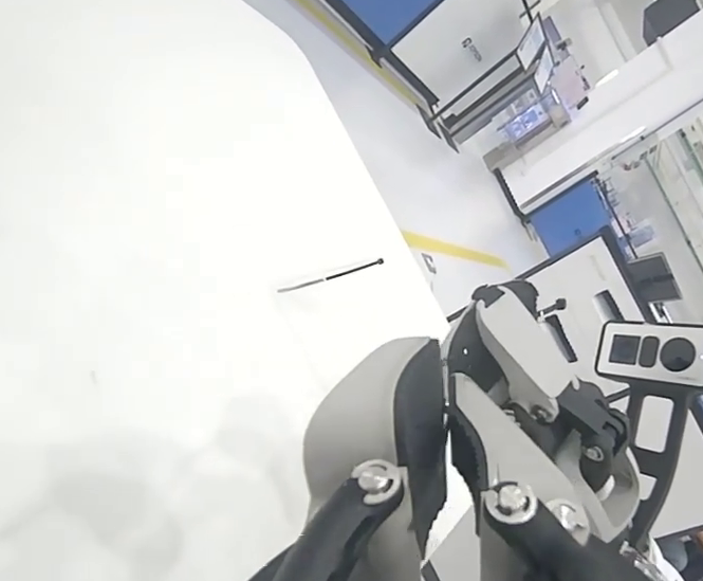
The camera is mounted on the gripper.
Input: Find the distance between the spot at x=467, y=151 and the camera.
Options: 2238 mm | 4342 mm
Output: 4342 mm
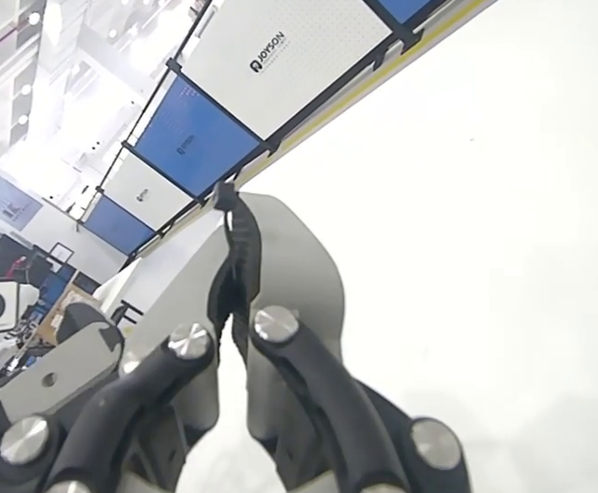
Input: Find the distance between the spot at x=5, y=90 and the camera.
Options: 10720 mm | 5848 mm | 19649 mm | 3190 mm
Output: 5848 mm
